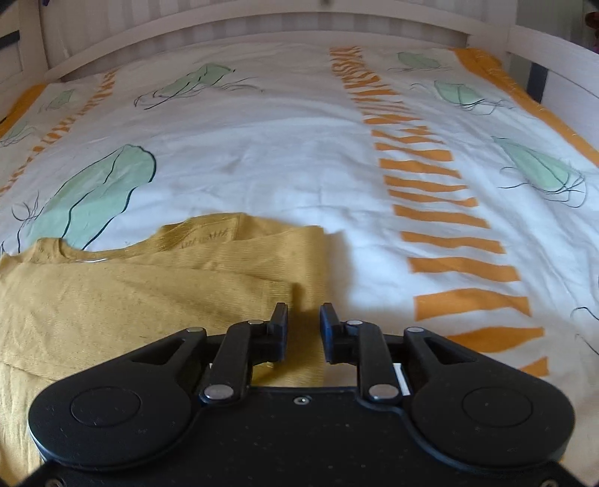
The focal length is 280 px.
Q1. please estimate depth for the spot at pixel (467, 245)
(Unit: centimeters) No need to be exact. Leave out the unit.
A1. 19

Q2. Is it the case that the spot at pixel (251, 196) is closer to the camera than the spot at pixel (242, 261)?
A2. nope

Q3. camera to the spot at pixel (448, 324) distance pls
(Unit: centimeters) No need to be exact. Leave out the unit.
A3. 14

